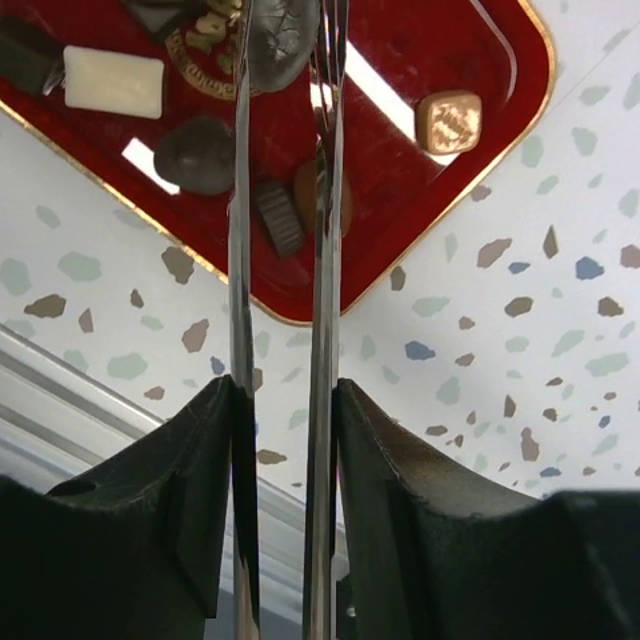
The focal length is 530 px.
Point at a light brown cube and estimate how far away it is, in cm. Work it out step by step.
Location: (448, 116)
Opposite edges: (416, 122), (480, 122)
Size in the image = 480 - 416 = 64 px
True size ~ 2.8 cm
Distance from the camera = focal length * true size / size in the image = 530 * 2.8 / 64 = 23.2 cm
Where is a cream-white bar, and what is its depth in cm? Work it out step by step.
Location: (106, 80)
Opposite edges: (66, 75), (163, 89)
Size in the image = sqrt((163 - 66)**2 + (89 - 75)**2) = 98 px
True size ~ 3.6 cm
Distance from the camera = focal length * true size / size in the image = 530 * 3.6 / 98 = 19.5 cm
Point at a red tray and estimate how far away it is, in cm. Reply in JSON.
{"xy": [487, 47], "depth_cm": 22.6}
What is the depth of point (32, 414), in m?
0.280
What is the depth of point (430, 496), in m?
0.069
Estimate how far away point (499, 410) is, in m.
0.325
